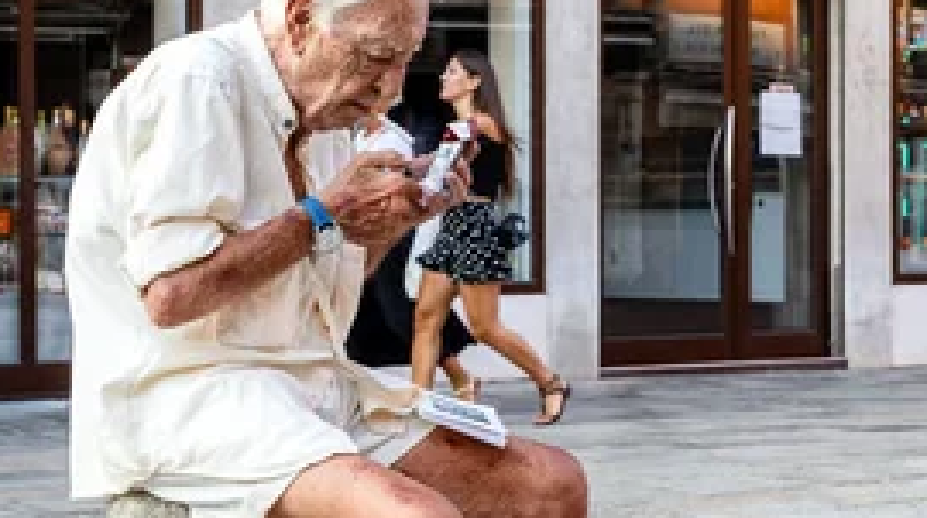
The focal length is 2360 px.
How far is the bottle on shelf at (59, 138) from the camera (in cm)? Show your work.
Endpoints: (65, 109), (54, 176)
Physical span ≈ 37.1 cm
Span in pixels = sqrt((65 - 54)^2 + (176 - 109)^2) = 68 px
Distance from the camera = focal length * physical span / span in pixels = 2360 * 37.1 / 68 = 1287.6 cm
